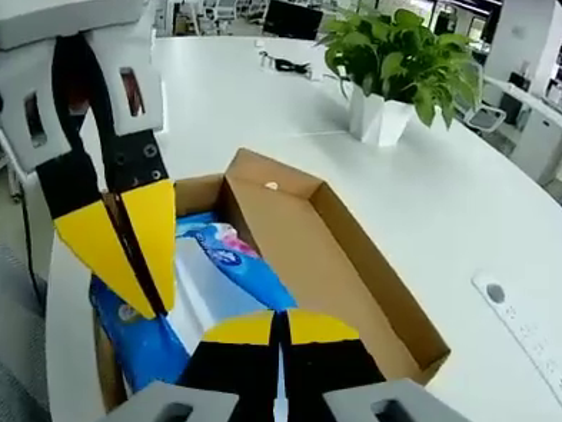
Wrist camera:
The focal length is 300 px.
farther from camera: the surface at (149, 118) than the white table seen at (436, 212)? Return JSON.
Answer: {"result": false}
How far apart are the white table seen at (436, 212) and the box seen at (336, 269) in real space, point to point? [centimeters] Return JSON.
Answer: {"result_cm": 29.6}
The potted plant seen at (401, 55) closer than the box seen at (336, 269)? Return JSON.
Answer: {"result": false}
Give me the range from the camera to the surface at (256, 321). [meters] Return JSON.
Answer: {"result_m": 0.101}
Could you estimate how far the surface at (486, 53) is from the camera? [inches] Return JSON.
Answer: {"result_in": 163.2}
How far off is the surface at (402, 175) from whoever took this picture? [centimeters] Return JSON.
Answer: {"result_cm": 60.1}
